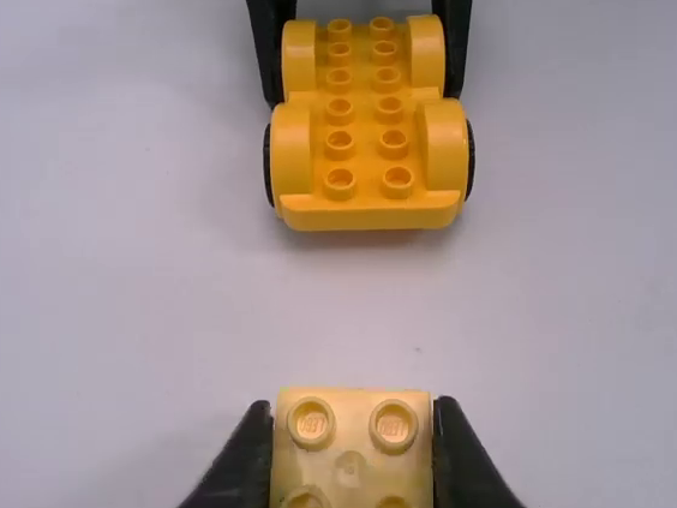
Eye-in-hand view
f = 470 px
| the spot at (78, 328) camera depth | 5.4 inches |
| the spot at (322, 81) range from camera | 6.4 inches |
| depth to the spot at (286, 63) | 6.2 inches |
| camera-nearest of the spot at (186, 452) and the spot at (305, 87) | The spot at (186, 452) |
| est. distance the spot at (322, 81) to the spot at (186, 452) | 4.9 inches |
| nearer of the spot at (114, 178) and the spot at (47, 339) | The spot at (47, 339) |
